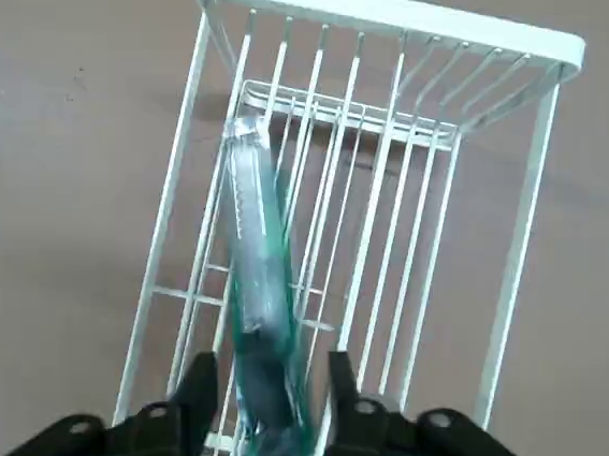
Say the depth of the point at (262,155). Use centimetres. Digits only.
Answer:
19.0
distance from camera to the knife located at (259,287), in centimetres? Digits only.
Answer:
18.3
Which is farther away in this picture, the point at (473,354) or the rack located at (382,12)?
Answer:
point at (473,354)
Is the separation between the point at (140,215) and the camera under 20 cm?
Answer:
no
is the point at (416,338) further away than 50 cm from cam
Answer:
no
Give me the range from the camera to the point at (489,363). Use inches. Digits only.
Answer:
8.0
